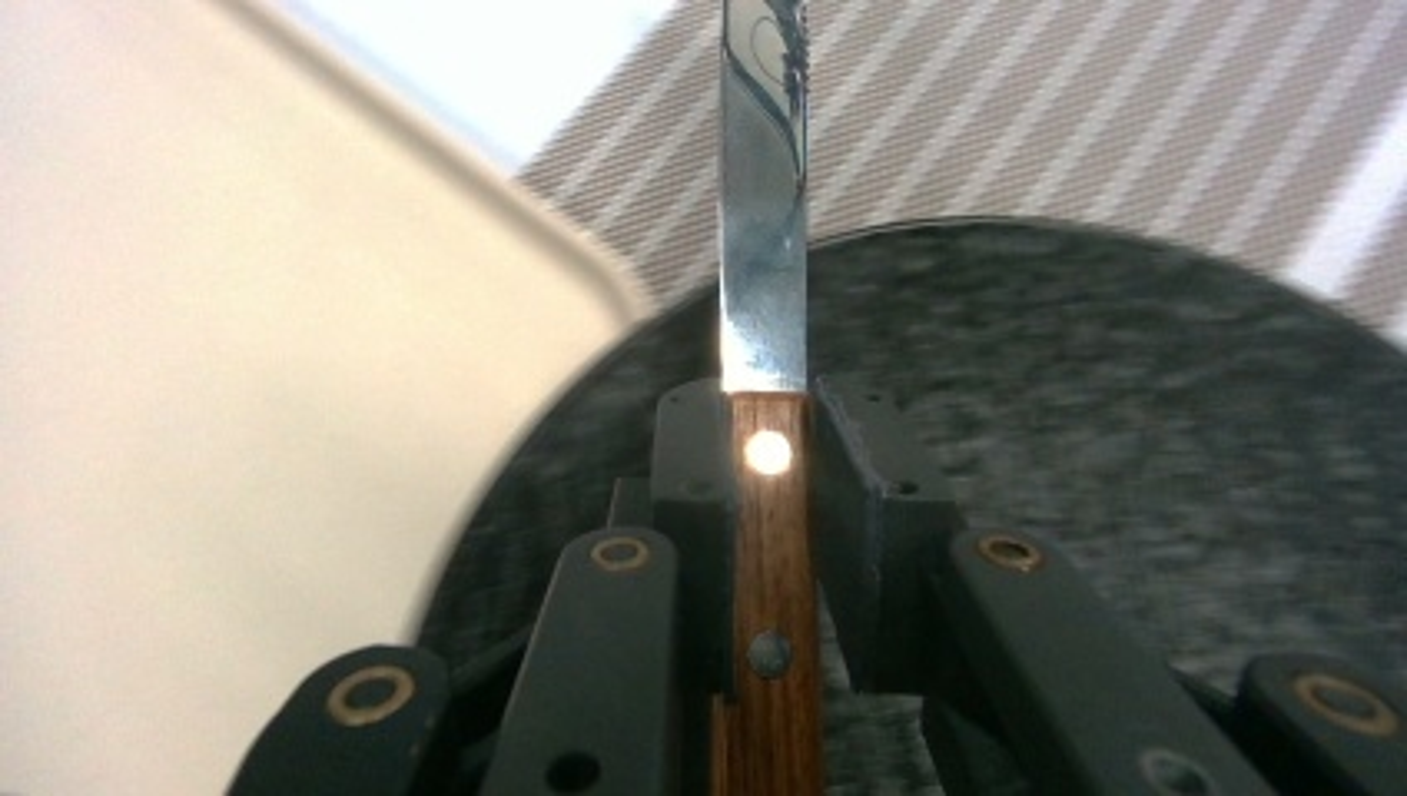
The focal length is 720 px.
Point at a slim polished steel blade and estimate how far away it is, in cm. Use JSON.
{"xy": [764, 290], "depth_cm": 9.7}
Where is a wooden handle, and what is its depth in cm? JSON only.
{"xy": [768, 721], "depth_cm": 8.0}
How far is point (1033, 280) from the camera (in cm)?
13.4
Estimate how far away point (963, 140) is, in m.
0.165
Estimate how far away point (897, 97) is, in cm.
17.0
